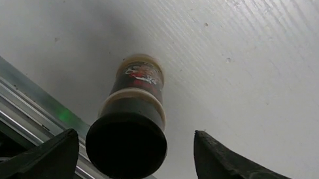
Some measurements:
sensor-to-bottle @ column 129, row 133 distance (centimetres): 12
